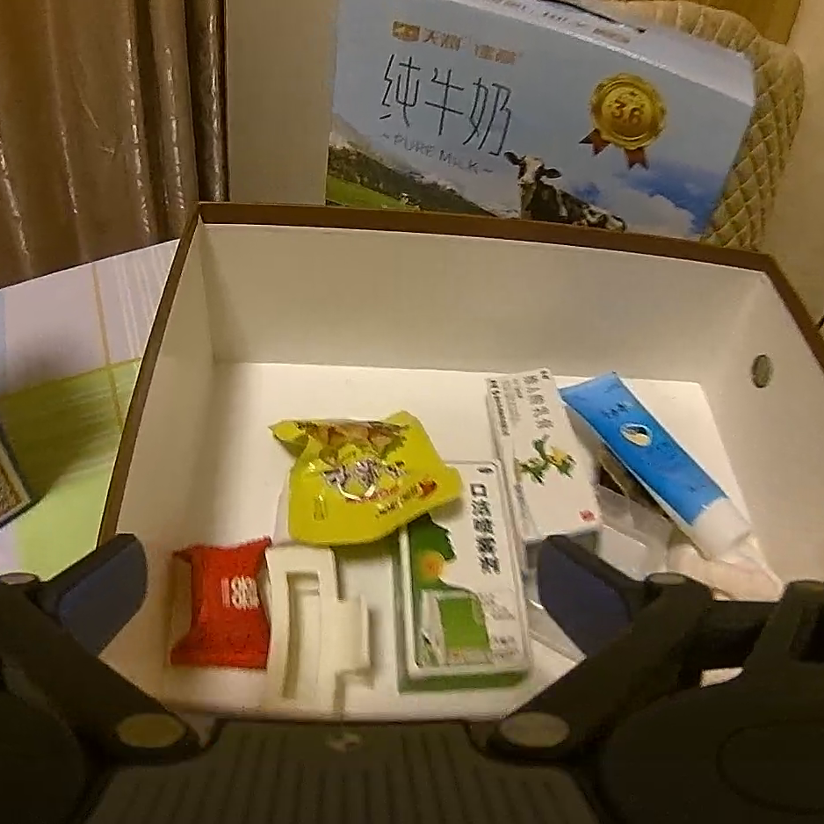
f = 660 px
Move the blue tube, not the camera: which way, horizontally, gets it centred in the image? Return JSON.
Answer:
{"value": "left"}
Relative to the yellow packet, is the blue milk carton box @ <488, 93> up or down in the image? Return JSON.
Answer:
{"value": "up"}
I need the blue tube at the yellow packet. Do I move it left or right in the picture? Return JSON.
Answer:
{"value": "left"}
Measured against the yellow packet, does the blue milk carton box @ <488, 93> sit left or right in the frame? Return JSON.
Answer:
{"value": "right"}
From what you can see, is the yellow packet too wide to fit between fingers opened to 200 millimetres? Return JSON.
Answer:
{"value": false}
